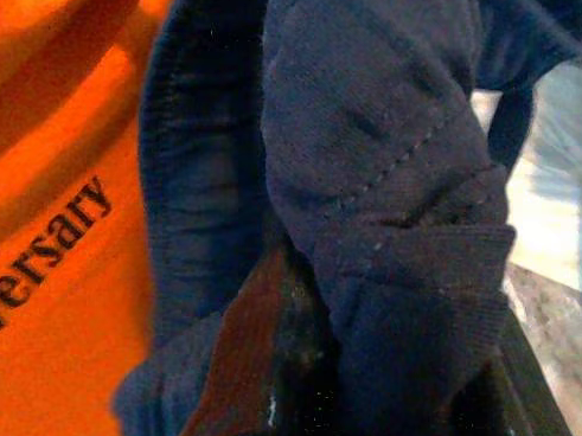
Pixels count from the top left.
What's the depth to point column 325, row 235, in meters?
~0.063m

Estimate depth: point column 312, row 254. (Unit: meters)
~0.065m

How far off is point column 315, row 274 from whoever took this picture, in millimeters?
~65mm

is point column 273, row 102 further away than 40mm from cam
yep

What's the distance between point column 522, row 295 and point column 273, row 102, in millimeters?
~903mm

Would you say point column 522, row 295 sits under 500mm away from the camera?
nope

